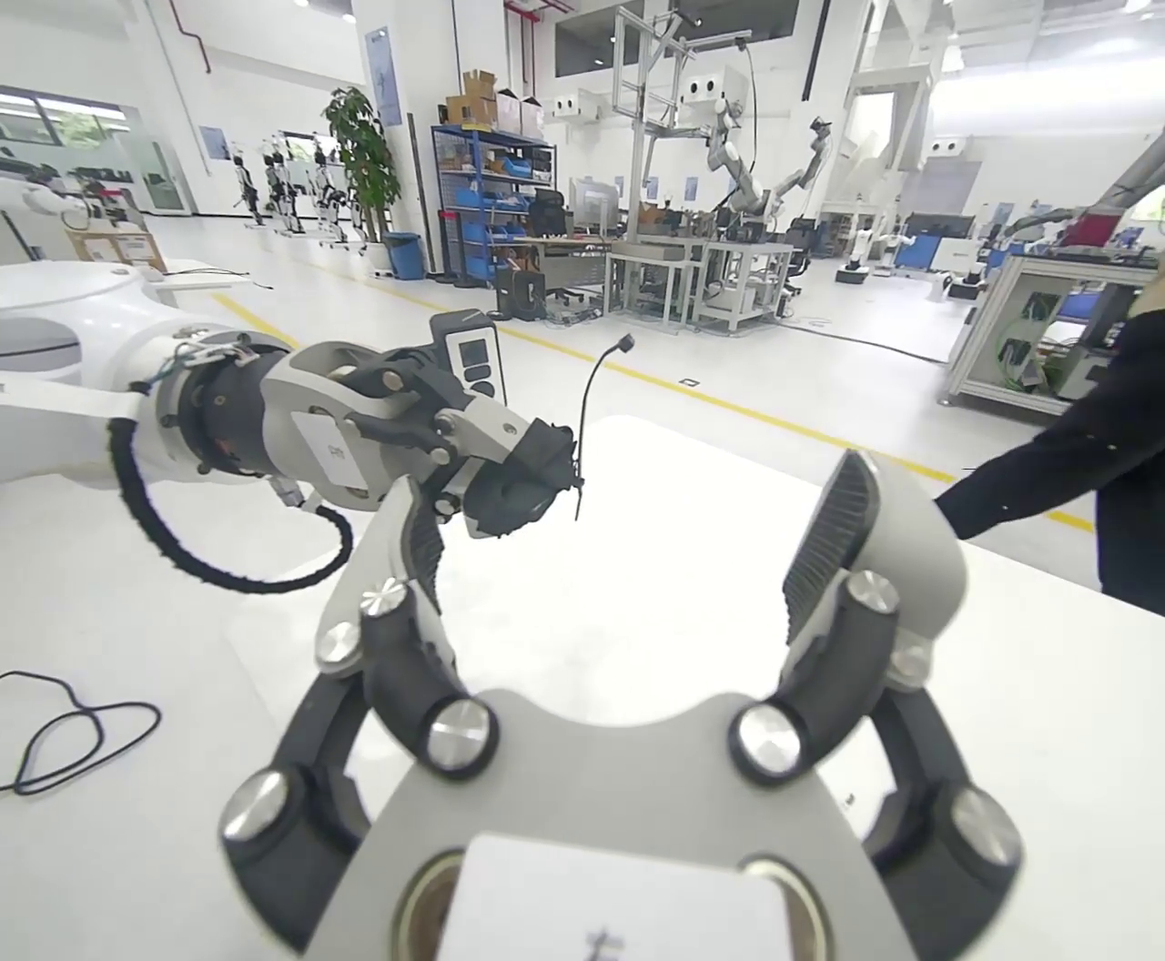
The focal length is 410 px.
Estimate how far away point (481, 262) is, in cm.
481.3
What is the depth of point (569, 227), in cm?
415.7
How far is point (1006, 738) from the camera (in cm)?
30.9
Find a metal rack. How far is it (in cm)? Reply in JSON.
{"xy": [475, 231], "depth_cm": 469.7}
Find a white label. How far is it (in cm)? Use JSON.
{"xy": [321, 435], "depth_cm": 16.6}
